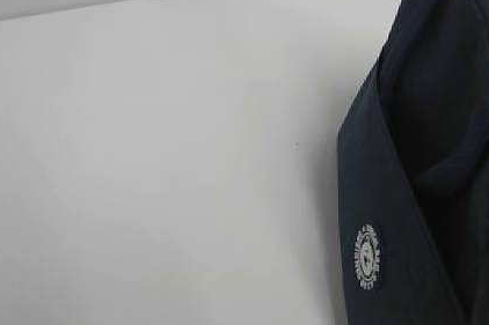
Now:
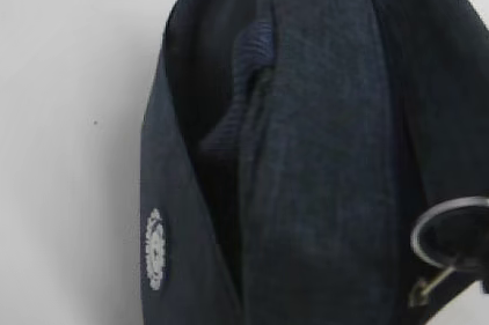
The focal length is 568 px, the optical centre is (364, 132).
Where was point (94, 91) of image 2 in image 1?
[297, 118]
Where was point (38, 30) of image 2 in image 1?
[258, 65]
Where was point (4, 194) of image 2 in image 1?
[228, 194]
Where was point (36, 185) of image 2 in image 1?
[251, 190]
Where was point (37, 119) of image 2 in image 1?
[254, 137]
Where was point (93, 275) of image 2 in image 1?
[289, 268]
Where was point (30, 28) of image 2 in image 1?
[253, 63]
